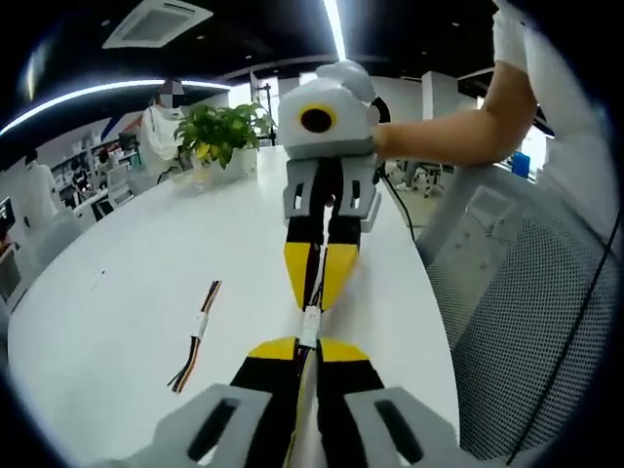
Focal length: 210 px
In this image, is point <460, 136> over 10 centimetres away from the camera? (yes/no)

Yes.

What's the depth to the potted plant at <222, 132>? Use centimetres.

Somewhere near 58.0 centimetres.

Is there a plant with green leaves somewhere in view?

Yes, there is a green leafy plant toward the back of the table.

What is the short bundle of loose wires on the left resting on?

The short bundle of wires is lying on the table.

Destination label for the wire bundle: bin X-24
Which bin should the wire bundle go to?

Bin X-24

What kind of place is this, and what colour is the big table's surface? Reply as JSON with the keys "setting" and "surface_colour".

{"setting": "indoor office or workspace", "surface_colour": "white"}

